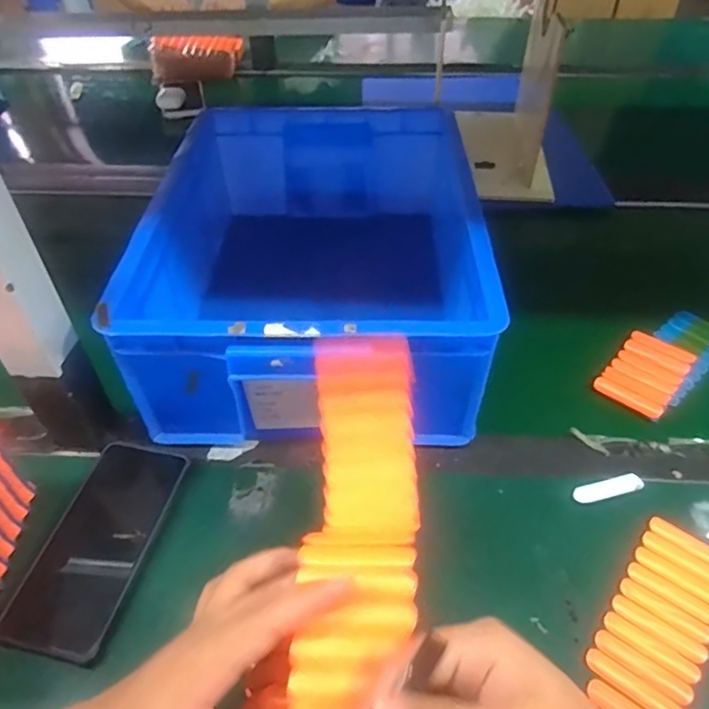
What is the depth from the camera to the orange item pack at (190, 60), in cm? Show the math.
Edges: (150, 57), (243, 54)
True size parallel to the image plane: about 18.6 cm
Size in pixels = sqrt((243 - 150)^2 + (57 - 54)^2) = 93 px
Focal length: about 580 px
Depth = focal length * true size / size in pixels = 580 * 18.6 / 93 = 116.0 cm
